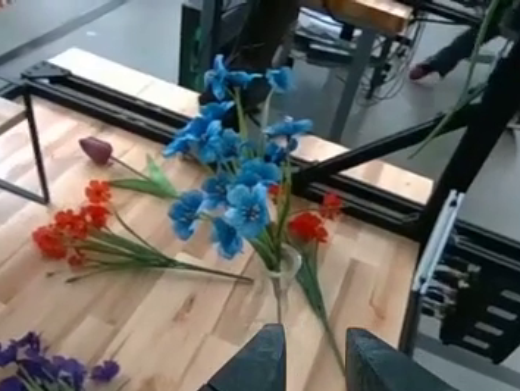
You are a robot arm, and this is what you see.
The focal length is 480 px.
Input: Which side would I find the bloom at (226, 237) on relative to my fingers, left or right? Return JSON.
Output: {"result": "left"}
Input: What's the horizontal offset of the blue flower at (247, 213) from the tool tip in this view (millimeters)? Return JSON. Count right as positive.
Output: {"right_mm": -31}
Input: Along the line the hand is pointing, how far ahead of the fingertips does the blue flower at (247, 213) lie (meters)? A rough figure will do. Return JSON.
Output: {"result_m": 0.21}
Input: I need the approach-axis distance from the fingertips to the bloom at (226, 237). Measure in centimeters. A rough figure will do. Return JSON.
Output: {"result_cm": 23}
